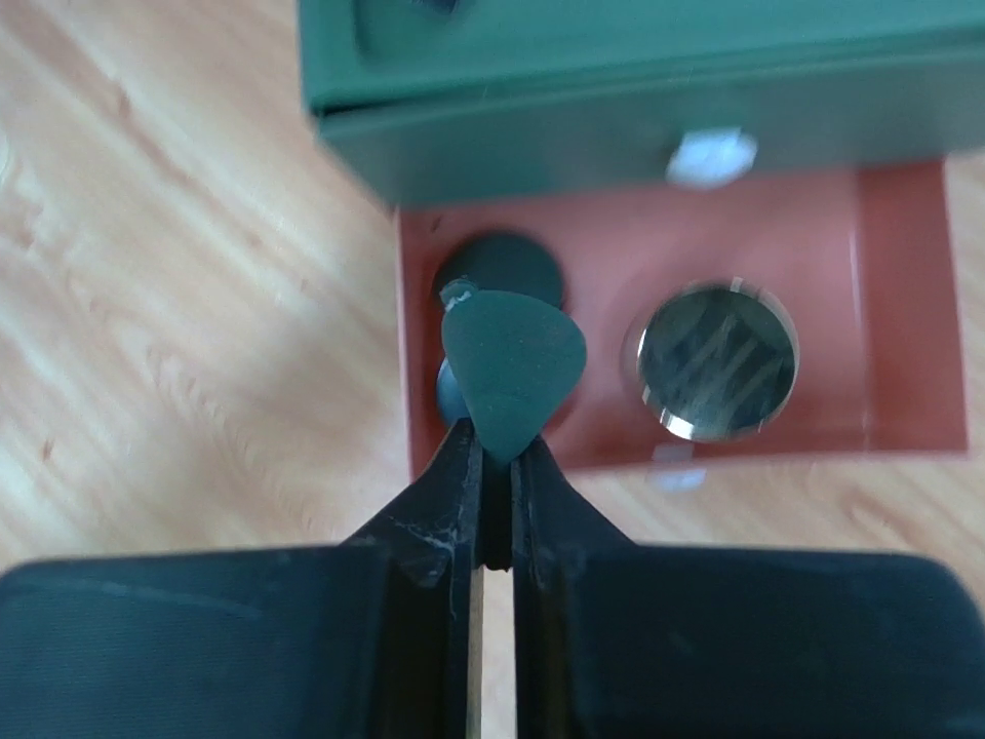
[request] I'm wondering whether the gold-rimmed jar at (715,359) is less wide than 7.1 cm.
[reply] Yes.
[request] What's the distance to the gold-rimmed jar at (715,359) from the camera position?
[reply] Looks like 22.9 cm.
